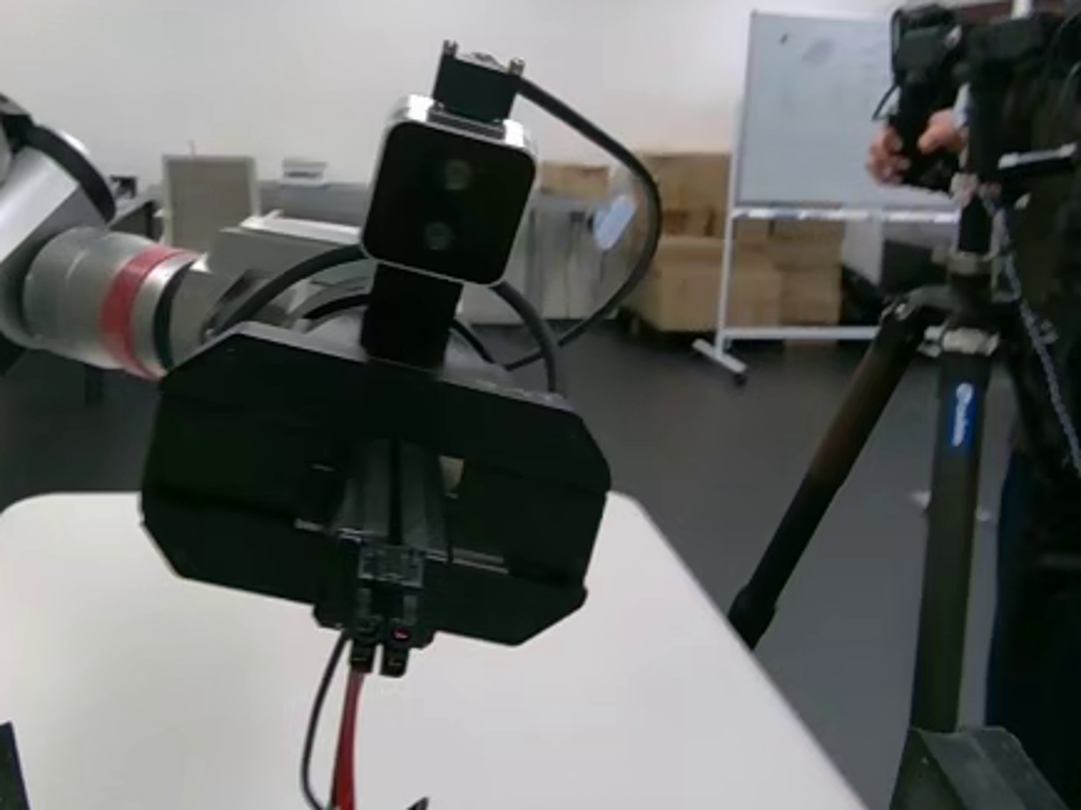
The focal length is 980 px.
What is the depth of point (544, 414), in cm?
24.7
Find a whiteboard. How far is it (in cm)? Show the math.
Position in the image: (808, 105)
Opposite edges: (842, 204), (847, 17)
Size in pixels = sqrt((847 - 842)^2 + (204 - 17)^2) = 187 px
True size ≈ 92.6 cm
Distance = focal length * true size / size in pixels = 980 * 92.6 / 187 = 485.3 cm
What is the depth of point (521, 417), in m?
0.25
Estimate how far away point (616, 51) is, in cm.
560.3
